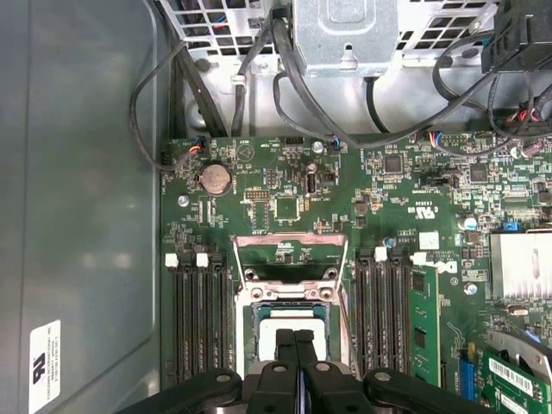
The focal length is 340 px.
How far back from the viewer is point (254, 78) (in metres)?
0.258

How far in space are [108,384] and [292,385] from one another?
122 millimetres

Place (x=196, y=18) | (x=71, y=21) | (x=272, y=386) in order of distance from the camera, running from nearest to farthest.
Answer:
1. (x=272, y=386)
2. (x=71, y=21)
3. (x=196, y=18)

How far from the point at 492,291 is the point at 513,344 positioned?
0.167 ft

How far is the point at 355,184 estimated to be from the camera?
23.6 cm

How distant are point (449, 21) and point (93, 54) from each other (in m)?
0.207

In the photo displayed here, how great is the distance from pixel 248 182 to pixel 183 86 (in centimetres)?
9.3

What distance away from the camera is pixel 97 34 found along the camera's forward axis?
0.551 ft

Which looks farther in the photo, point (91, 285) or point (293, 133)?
point (293, 133)

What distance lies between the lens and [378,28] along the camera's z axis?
0.518 ft

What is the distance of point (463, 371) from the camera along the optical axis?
0.222m

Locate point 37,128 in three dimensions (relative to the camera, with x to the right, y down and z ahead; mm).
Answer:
(-88, -31, 125)

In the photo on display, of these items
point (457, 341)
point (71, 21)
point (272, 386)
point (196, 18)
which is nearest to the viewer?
point (272, 386)

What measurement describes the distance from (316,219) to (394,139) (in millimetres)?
75

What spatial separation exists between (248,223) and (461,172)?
151 millimetres

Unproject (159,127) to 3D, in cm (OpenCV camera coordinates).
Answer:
(-8.1, -6.0, 24.4)

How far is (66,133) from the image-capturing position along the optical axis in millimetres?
143

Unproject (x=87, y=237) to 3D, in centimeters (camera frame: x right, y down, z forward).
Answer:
(-8.6, 1.2, 15.8)

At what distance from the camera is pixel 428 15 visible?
0.673 ft

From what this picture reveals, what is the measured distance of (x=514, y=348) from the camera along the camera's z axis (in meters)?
0.183

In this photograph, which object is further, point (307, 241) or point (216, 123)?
point (216, 123)

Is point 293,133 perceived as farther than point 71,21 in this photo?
Yes

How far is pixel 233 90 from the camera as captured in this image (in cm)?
26.1
